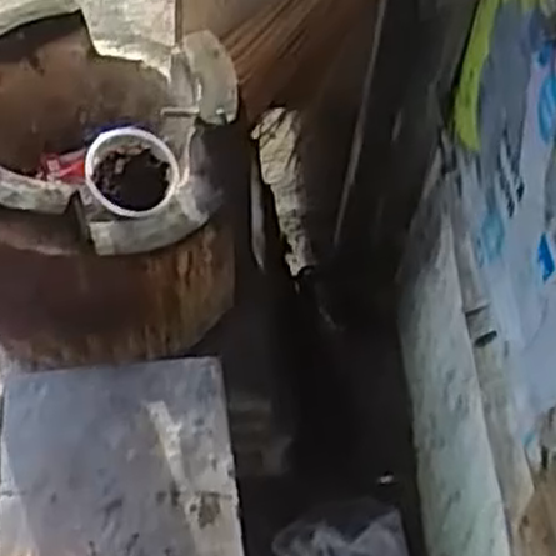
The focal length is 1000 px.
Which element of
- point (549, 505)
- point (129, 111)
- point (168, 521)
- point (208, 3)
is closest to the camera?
point (549, 505)

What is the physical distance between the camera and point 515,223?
2.802 ft

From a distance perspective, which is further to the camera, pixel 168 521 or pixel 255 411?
pixel 255 411

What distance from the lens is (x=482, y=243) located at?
93.6cm

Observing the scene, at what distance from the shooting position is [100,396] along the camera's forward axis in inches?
36.59

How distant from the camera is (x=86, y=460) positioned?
0.883 m

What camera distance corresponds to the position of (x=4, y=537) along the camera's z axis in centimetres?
84.6

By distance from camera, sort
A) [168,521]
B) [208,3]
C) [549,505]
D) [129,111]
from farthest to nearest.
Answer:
[208,3] → [129,111] → [168,521] → [549,505]

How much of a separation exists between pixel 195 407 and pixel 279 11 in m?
0.538

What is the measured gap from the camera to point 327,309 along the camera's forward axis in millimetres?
1435

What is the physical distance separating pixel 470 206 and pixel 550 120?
239 mm

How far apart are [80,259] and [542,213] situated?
0.442 metres

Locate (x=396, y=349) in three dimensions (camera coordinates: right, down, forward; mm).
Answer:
(160, 96, 1365)

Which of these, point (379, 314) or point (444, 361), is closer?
point (444, 361)

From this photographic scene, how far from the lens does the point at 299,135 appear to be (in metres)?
1.451

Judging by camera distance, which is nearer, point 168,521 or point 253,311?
point 168,521

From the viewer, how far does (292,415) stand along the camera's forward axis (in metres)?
1.437

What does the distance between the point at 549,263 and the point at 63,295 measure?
486 mm

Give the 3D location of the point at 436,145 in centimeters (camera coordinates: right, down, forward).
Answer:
(19.4, -16.3, 122.9)

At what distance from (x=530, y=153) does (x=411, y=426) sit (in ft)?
1.903

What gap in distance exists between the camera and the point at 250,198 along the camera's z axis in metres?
1.212

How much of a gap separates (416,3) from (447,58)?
90 millimetres

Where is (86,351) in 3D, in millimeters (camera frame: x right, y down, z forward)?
(-215, 83, 1117)
